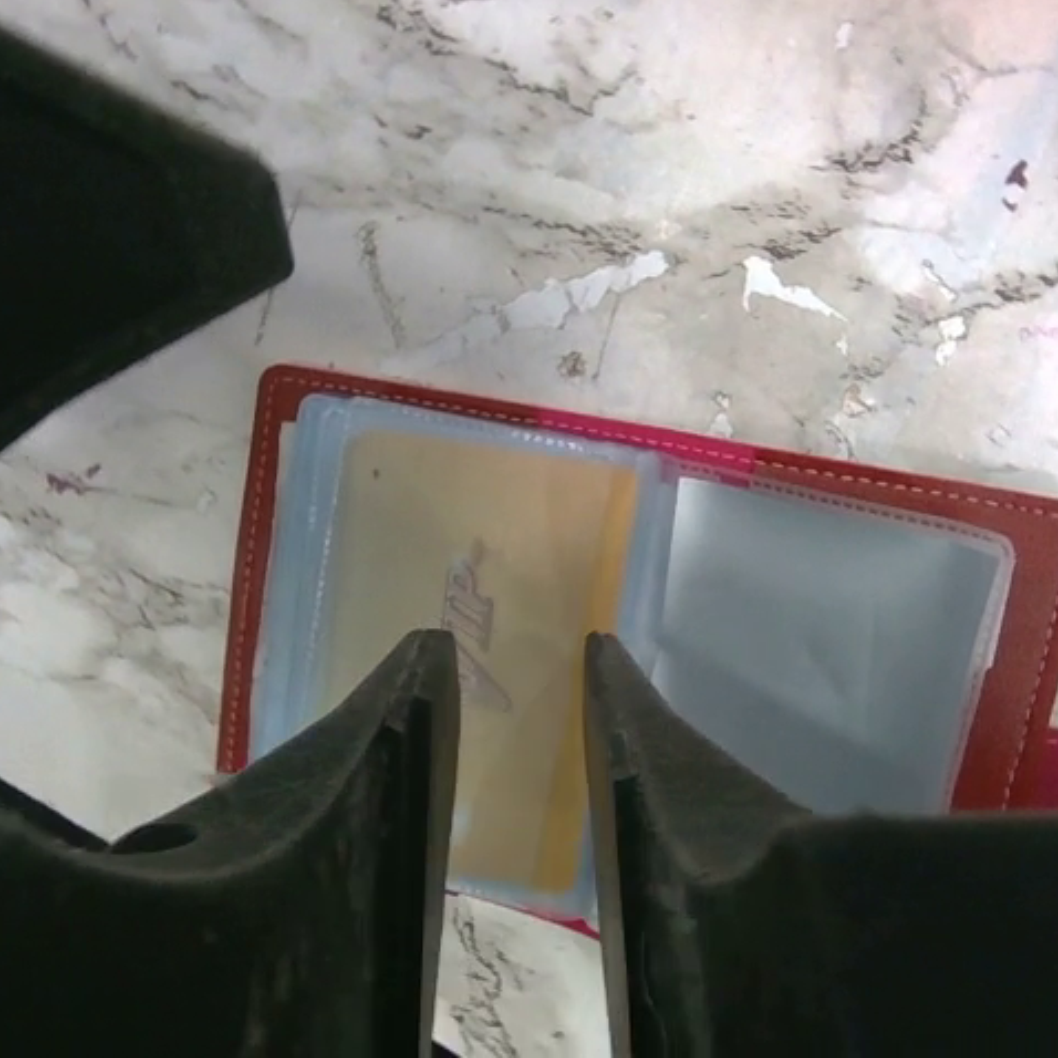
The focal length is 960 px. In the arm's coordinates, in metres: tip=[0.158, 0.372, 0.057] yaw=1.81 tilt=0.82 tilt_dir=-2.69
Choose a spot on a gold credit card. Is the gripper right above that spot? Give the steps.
Gold credit card: pixel (485, 527)
Where the gripper would land: (563, 620)
Gap right in the image: about -0.014 m
Gap up in the image: about 0.018 m
Image right, in the arm's axes = (cos(yaw), sin(yaw)) = (cos(1.81), sin(1.81)) = (-0.237, 0.972)
Image up, in the arm's axes = (-sin(yaw), cos(yaw)) = (-0.972, -0.237)
Move = gap right * image right + gap up * image up = -0.014 * (-0.237, 0.972) + 0.018 * (-0.972, -0.237) = (-0.014, -0.018) m
Target = tip + move = (0.158, 0.372) + (-0.014, -0.018) = (0.144, 0.354) m
Distance to move = sqrt((-0.014)^2 + (-0.018)^2) = 0.023 m
Lined up (within 0.02 m)? 0.023 >= 0.02, so no
